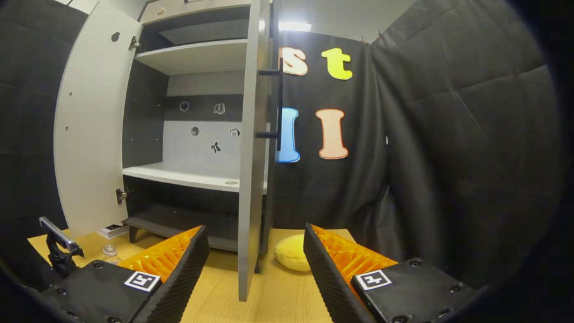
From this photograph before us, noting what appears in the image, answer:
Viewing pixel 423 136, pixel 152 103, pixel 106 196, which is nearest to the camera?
pixel 106 196

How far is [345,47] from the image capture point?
3.872 feet

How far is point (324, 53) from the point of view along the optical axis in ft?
3.758

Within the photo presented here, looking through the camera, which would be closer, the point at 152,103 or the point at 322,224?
the point at 152,103

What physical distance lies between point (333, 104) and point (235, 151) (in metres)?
0.662

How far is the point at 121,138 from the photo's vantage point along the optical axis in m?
0.548

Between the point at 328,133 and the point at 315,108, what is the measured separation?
0.565ft

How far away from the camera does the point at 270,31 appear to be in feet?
1.412

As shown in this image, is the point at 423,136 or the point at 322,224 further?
the point at 322,224

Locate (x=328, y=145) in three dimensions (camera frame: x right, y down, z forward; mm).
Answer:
(233, -94, 1114)

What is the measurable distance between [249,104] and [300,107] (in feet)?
2.905

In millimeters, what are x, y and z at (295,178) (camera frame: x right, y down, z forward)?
(48, 109, 1113)

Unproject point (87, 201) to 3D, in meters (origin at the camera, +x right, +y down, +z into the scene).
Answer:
(-0.625, 0.176, 0.410)

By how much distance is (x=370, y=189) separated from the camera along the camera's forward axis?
112.0 cm

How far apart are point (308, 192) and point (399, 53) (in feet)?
3.446

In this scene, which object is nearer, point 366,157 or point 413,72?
point 413,72

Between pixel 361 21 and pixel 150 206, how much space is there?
216.2 cm

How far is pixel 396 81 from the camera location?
96.9 cm

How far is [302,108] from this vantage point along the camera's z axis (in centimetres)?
109.2

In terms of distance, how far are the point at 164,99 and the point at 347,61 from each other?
3.711 ft

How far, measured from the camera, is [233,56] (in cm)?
59.3

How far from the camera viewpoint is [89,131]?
408mm

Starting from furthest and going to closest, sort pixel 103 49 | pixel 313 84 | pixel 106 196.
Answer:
pixel 313 84 → pixel 106 196 → pixel 103 49
